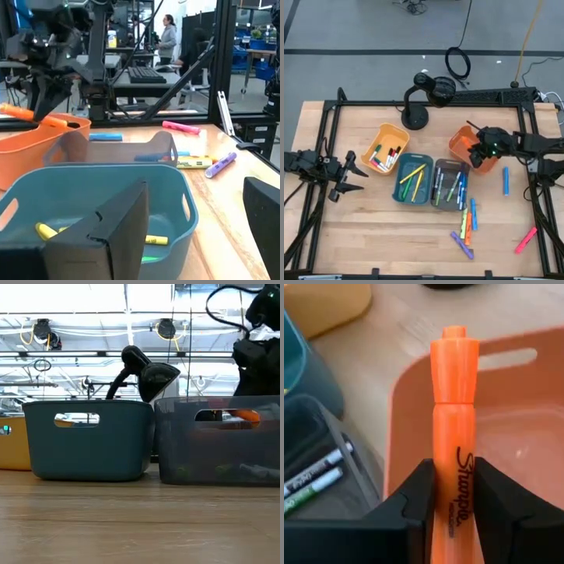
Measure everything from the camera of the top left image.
1. How much does the wrist need to advance for the fingertips to be even with the orange marker located at (33, 115)?
12.9 inches.
2. Exercise: find the lateral displacement from the fingertips to the orange marker located at (33, 115).
9.9 inches left.
